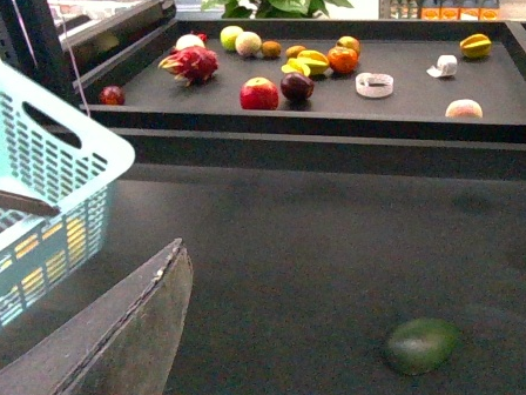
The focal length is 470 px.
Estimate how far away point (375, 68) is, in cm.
134.9
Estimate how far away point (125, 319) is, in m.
0.074
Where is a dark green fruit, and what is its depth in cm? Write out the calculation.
Pixel: (423, 345)
Endpoints: (403, 374), (434, 319)
Span in pixels = sqrt((434 - 403)^2 + (374 - 319)^2) = 63 px
Actual span: about 7.2 cm
Distance from the camera = focal length * actual span / span in pixels = 470 * 7.2 / 63 = 53.7 cm
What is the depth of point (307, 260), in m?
0.704
